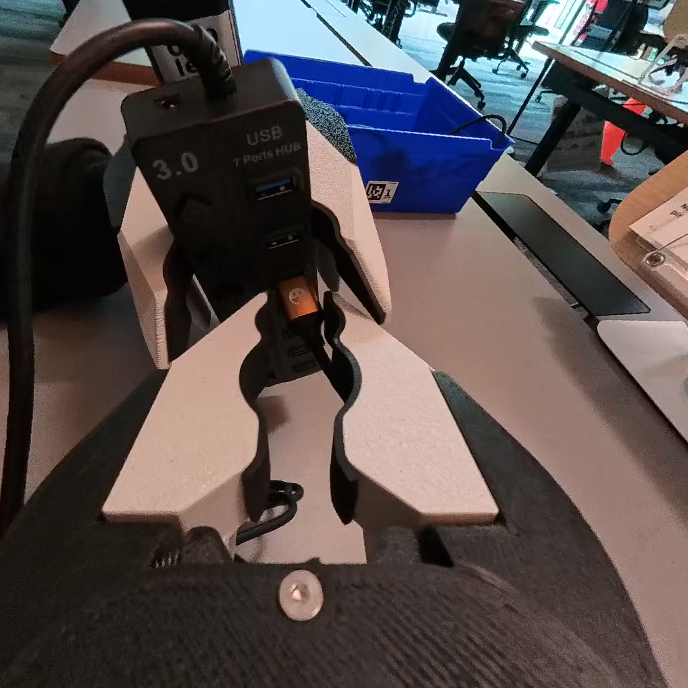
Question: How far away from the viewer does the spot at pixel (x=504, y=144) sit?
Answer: 46.2 cm, roughly.

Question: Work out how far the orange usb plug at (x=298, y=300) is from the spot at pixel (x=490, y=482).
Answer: 8.8 cm or so.

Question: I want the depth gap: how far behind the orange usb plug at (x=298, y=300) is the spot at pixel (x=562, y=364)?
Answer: Close to 25.0 cm.

